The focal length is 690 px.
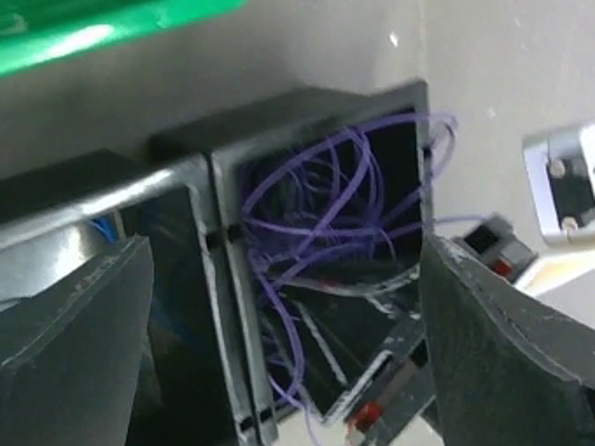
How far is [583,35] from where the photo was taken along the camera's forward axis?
0.529 meters

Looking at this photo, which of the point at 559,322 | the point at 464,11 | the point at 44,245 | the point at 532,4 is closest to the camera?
the point at 559,322

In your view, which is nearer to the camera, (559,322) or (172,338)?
(559,322)

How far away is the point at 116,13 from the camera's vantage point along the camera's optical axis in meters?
0.237

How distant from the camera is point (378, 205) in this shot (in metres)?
0.346

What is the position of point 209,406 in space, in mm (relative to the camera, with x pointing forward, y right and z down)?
(322, -41, 84)

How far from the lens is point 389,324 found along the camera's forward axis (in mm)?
283

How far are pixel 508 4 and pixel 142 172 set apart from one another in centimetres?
32.6

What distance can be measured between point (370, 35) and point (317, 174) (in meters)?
0.101

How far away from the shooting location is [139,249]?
0.462ft

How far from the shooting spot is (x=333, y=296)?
30.0 cm

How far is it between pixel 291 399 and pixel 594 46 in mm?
393

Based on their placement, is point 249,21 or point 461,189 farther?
point 461,189

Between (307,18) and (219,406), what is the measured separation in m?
0.203

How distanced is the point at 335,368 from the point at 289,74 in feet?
0.517

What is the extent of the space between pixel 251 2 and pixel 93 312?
0.864ft

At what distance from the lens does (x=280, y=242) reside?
32.1 centimetres

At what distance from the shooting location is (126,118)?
315 millimetres

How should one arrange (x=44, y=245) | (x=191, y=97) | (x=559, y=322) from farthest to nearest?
(x=191, y=97)
(x=44, y=245)
(x=559, y=322)

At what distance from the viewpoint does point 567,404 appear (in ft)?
0.240

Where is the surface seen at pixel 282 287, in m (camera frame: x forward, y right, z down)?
(0.314, -0.007, 0.029)

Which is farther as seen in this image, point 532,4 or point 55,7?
point 532,4

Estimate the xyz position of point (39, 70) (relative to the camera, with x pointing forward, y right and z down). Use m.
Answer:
(0.284, -0.110, -0.065)
